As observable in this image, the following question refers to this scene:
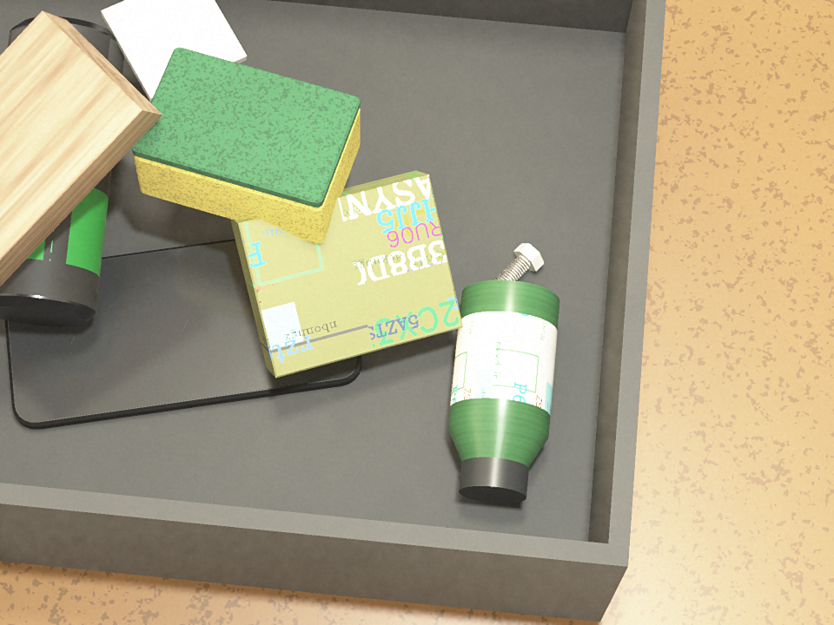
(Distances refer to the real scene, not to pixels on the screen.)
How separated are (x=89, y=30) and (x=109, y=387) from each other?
16.2 centimetres

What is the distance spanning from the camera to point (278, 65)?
0.94 metres

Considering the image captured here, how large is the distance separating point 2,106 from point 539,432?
0.881ft

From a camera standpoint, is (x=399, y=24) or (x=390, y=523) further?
(x=399, y=24)

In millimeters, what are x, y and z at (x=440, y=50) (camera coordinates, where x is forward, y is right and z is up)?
(945, 11, 129)

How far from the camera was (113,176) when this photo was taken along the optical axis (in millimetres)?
923

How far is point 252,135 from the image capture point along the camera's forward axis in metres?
0.82

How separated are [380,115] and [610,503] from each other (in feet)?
0.87

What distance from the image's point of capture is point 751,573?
86.3cm

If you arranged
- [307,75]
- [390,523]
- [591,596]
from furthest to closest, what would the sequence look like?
[307,75] > [591,596] > [390,523]

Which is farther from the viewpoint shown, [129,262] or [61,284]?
[129,262]

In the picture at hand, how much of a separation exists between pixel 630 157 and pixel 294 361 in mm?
172

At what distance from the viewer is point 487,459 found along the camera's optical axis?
0.84 meters

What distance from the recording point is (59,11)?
0.95 metres

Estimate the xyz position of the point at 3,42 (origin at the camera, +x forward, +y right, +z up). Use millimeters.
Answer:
(947, -203, 133)

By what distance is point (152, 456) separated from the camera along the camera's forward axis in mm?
877

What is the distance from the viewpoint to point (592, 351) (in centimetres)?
89.4

